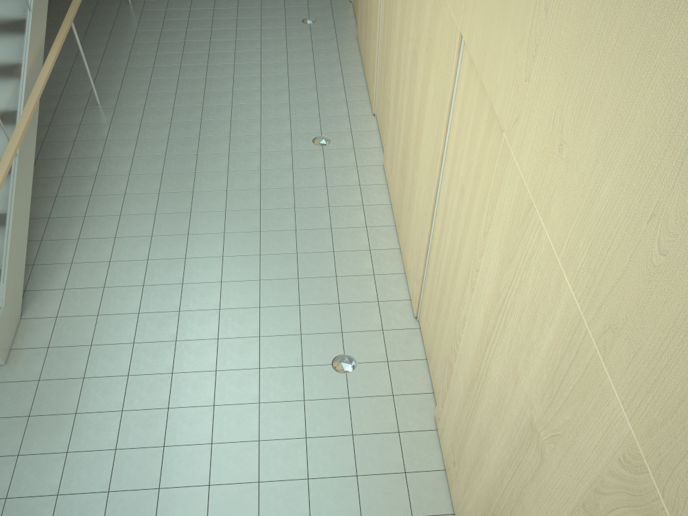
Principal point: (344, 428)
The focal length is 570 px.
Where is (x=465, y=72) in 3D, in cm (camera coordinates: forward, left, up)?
(292, -62, 182)

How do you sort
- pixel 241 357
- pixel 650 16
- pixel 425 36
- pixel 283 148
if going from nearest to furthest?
pixel 650 16
pixel 425 36
pixel 241 357
pixel 283 148

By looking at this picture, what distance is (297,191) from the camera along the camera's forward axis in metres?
5.52

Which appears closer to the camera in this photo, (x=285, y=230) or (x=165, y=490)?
(x=165, y=490)

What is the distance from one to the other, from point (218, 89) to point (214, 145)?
1180 mm

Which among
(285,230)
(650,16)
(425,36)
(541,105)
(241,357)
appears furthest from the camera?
(285,230)

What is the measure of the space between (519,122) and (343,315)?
252cm

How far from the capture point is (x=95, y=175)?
564 cm

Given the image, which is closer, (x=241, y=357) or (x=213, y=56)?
(x=241, y=357)

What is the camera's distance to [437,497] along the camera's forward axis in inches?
145

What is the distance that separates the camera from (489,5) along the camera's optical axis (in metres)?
2.43

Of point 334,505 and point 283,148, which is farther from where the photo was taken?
point 283,148

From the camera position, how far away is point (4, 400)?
13.4 feet

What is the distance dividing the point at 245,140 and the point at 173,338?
2.83 meters

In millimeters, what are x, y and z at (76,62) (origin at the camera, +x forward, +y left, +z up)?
(6933, 3252, 4454)

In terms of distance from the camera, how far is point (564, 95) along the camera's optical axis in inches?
71.2

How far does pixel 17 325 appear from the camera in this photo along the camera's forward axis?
14.8 ft

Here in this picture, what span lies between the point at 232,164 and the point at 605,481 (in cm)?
529

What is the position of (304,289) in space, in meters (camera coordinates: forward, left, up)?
(4.76, 0.33, 1.16)

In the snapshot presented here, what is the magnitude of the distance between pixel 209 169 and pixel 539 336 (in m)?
4.71

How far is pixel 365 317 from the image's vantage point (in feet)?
15.0

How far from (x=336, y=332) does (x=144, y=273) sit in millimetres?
1773

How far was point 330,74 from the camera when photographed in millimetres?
6827
